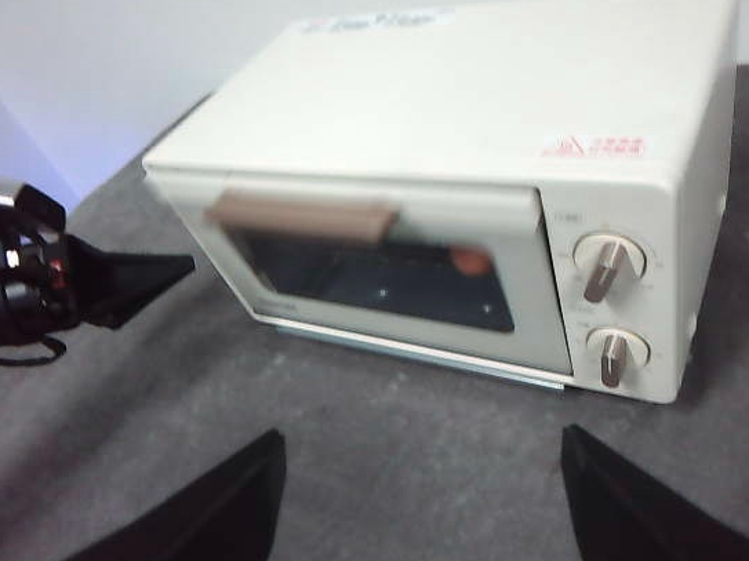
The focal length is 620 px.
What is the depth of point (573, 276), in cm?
34.5
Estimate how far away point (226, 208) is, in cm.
39.2
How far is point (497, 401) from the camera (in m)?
0.466
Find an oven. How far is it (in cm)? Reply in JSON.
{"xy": [454, 178], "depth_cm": 32.5}
